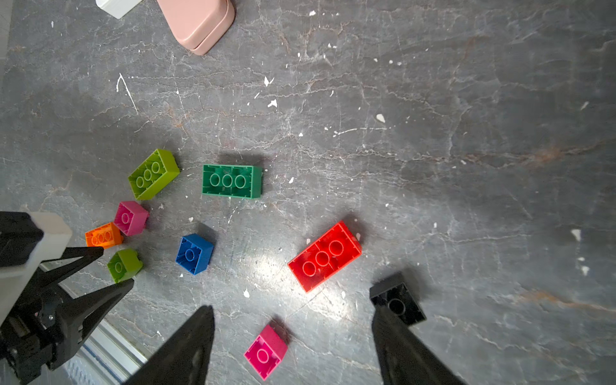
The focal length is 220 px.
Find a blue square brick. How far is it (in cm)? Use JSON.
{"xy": [195, 247], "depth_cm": 25.6}
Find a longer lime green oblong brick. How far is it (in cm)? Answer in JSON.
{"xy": [157, 171], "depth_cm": 26.7}
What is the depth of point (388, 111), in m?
0.199
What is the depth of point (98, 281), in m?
0.341
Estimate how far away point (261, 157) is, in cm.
24.4
